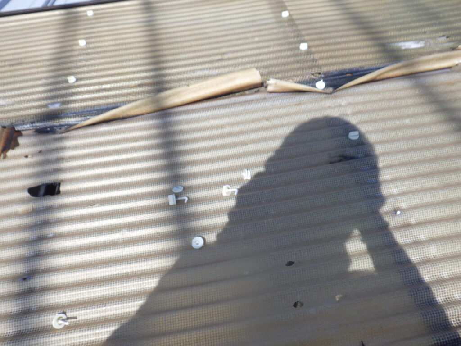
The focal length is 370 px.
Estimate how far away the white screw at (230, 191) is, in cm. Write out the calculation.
Edge pixels: (221, 190), (238, 190)
True size ≈ 2.9 cm
Apparent size = 238 − 221 = 17 px
Depth = focal length × true size / apparent size = 370 × 2.9 / 17 = 63.1 cm
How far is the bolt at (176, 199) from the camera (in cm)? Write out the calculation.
Edge pixels: (168, 200), (188, 197)
True size ≈ 3.6 cm
Apparent size = √((188 − 168)² + (200 − 197)²) = 20 px
Depth = focal length × true size / apparent size = 370 × 3.6 / 20 = 66.6 cm
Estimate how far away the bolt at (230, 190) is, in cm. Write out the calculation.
Edge pixels: (221, 190), (238, 190)
True size ≈ 2.9 cm
Apparent size = 238 − 221 = 17 px
Depth = focal length × true size / apparent size = 370 × 2.9 / 17 = 63.1 cm
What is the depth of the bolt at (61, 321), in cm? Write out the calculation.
Edge pixels: (51, 322), (68, 322)
True size ≈ 2.4 cm
Apparent size = 68 − 51 = 17 px
Depth = focal length × true size / apparent size = 370 × 2.4 / 17 = 52.2 cm
